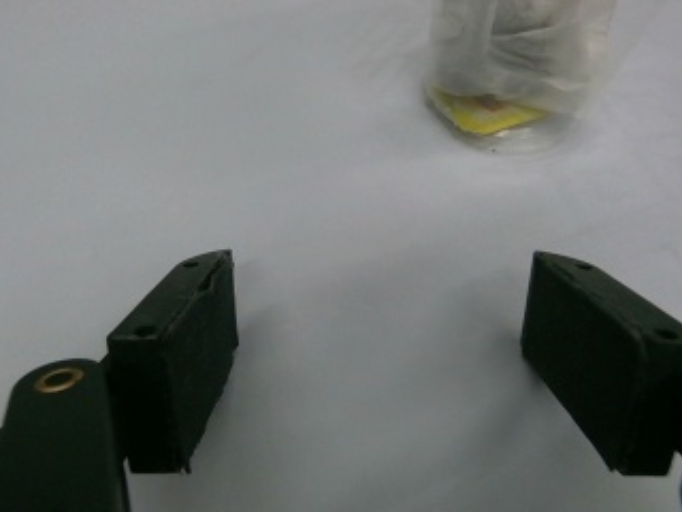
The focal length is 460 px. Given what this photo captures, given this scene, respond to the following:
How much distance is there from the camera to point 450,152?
13.8 cm

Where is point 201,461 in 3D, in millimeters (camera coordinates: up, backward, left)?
(-43, -96, 29)

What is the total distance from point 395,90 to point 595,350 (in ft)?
0.356

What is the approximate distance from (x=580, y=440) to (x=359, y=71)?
12.5 centimetres

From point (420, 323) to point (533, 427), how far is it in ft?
0.108

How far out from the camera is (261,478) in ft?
0.309

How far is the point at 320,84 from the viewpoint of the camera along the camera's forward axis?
15.3 cm

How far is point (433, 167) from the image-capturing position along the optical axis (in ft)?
0.444

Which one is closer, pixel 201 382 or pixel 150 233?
pixel 201 382

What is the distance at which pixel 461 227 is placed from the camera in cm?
12.5

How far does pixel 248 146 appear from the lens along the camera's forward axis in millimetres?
140

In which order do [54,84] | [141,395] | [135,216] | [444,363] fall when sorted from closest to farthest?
[141,395] < [444,363] < [135,216] < [54,84]

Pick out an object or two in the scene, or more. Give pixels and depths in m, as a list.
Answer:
- cup (523, 67): 0.128 m

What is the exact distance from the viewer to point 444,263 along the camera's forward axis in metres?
0.119

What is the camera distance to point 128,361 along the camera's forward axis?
0.204 ft

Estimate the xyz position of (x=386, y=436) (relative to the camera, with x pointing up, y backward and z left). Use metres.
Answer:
(-0.038, -0.098, -0.010)

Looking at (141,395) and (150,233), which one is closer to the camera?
(141,395)

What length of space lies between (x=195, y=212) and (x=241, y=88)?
1.98 inches
